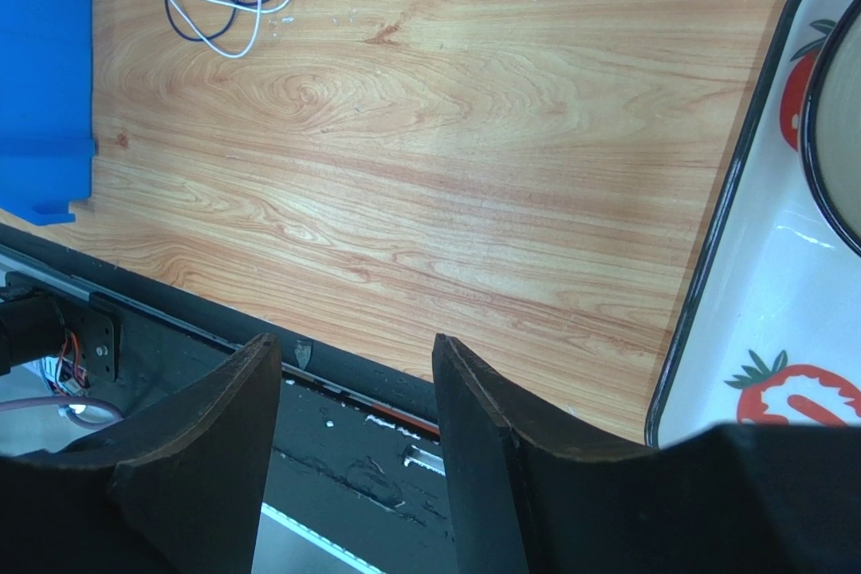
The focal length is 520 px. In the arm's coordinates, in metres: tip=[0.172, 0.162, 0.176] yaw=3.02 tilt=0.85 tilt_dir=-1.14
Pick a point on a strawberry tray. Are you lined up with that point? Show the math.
Strawberry tray: at (768, 363)
Spot straight below the gripper: (508, 267)
Offset right in the image ≈ 0.120 m
Offset up in the image ≈ -0.035 m
Image right, in the arm's axes = (cos(yaw), sin(yaw)) = (cos(3.02), sin(3.02)) = (-0.993, 0.121)
Image up, in the arm's axes = (-sin(yaw), cos(yaw)) = (-0.121, -0.993)
Move = offset right · image right + offset up · image up = 0.120 · (-0.993, 0.121) + (-0.035) · (-0.121, -0.993) = (-0.115, 0.049) m
New position = tip + move = (0.172, 0.162) + (-0.115, 0.049) = (0.057, 0.211) m
Length of the move = √((-0.115)² + 0.049²) = 0.125 m
Lined up (within 0.02 m)? 0.125 ≥ 0.02, so no
